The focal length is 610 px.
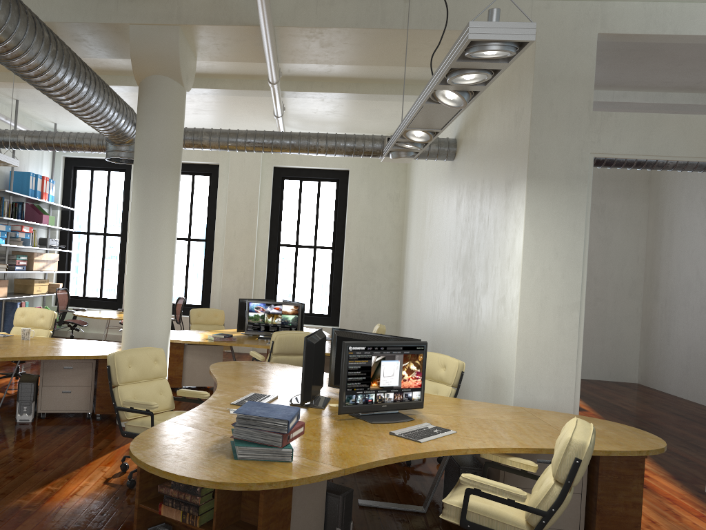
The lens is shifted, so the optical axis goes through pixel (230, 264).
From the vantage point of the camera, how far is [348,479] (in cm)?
524

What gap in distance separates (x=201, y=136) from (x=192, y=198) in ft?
14.9

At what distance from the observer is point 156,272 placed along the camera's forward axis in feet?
21.1

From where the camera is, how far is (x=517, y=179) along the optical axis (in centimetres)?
598

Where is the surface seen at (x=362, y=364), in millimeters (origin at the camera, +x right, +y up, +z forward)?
(929, -696, 4299)

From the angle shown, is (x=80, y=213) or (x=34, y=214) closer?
(x=34, y=214)

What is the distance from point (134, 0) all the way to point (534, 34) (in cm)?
441

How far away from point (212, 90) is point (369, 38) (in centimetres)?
320

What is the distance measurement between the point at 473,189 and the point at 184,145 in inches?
159

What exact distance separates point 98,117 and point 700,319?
10311 millimetres

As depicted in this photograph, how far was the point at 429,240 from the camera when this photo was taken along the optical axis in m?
9.94

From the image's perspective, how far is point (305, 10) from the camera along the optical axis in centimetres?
597

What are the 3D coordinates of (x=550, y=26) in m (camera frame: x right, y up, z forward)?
(2.99, 2.22, 5.71)

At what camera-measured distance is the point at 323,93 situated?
865 cm

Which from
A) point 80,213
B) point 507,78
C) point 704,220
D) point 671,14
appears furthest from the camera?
point 80,213

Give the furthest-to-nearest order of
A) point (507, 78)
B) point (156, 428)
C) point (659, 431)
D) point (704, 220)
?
point (704, 220), point (659, 431), point (507, 78), point (156, 428)

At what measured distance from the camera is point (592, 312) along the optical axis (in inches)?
479

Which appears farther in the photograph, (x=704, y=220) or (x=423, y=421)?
(x=704, y=220)

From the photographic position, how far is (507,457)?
3840 millimetres

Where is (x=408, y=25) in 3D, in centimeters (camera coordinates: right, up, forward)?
(167, 225, 575)

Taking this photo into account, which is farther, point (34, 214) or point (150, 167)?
point (34, 214)

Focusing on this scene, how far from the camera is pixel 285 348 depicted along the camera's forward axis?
24.4 feet

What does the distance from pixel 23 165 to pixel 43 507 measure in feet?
29.7
